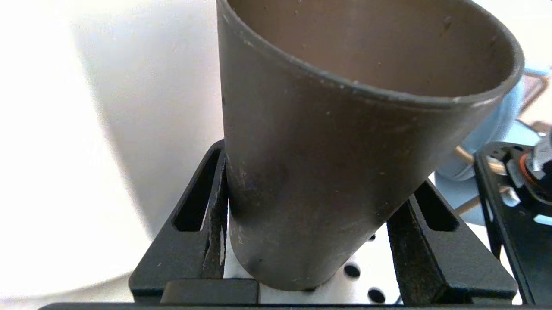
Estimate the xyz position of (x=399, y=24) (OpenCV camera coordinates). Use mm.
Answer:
(53, -58, 120)

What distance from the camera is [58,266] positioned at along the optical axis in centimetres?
14.2

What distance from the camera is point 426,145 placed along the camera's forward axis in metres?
0.071

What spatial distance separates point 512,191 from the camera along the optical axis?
360 mm

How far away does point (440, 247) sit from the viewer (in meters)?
0.099

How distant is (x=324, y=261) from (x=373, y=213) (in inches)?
1.81

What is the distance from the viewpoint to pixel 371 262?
0.155 metres

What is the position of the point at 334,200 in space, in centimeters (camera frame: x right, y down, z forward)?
(1.9, 1.4, 8.9)

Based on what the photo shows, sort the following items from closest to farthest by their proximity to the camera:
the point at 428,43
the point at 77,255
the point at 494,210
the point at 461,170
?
the point at 428,43
the point at 77,255
the point at 494,210
the point at 461,170

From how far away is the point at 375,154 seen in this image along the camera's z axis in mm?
72

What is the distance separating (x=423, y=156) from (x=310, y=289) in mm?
114

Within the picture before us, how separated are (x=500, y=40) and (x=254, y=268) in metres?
0.152

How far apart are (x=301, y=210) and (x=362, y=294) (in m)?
0.076

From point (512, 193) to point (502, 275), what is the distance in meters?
0.355

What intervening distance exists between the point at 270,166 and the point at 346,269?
0.306ft

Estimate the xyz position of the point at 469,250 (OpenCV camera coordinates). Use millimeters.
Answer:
(68, 33, 98)

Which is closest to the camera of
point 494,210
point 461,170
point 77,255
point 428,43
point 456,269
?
point 456,269

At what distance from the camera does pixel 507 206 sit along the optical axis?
0.340m

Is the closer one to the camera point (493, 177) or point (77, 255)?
point (77, 255)

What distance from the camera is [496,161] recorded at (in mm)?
400

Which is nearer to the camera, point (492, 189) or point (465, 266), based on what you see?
point (465, 266)

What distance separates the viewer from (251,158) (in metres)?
0.094

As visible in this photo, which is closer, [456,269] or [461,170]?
[456,269]
